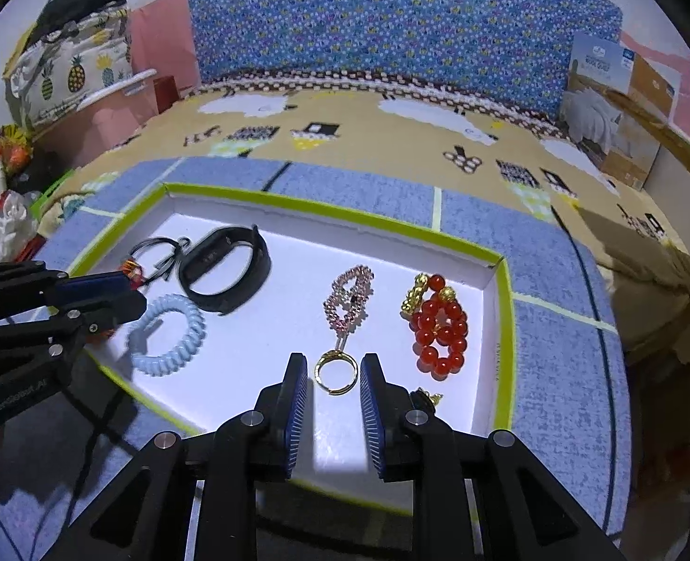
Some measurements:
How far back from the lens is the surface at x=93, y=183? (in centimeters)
41.4 cm

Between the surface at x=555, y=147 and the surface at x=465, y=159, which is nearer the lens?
the surface at x=465, y=159

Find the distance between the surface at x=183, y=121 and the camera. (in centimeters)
63.2 cm

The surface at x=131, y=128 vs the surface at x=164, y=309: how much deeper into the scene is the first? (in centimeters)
55.4 cm

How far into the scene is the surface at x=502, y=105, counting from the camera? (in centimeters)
90.0 cm

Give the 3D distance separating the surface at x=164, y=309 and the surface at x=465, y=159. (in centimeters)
54.9 cm

